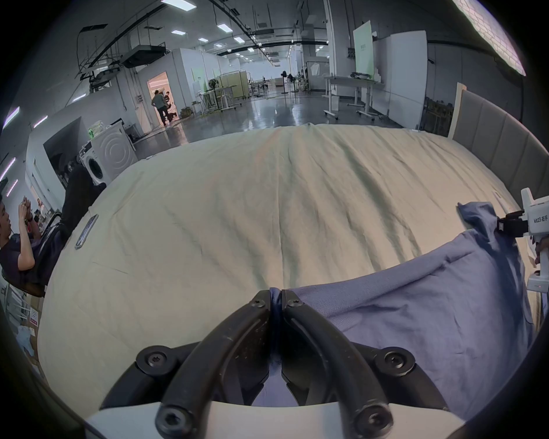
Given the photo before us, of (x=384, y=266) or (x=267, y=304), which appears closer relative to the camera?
(x=267, y=304)

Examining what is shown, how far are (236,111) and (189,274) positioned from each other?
4637mm

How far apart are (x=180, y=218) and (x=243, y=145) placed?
1.088ft

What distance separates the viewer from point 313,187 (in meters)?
0.309

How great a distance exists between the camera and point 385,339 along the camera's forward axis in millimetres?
120

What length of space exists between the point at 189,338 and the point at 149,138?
20.281ft

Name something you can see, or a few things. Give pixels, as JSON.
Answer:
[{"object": "seated person", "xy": [16, 243]}, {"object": "phone", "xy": [86, 227]}, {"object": "shirt", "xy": [419, 301]}]

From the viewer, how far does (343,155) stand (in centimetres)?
39.1

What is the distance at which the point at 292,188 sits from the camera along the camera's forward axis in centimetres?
31.2

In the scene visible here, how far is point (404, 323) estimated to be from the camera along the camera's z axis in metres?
0.124

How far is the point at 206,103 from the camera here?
4546 mm

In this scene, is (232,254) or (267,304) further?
(232,254)

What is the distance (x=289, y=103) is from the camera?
366.5cm

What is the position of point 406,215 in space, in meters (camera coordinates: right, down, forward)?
(0.232, -0.007, 0.233)

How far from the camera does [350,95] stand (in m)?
3.706

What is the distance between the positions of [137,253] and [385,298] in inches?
15.78

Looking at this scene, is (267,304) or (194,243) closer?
(267,304)

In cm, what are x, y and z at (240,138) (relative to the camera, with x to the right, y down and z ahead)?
(-12.7, -30.9, 57.5)
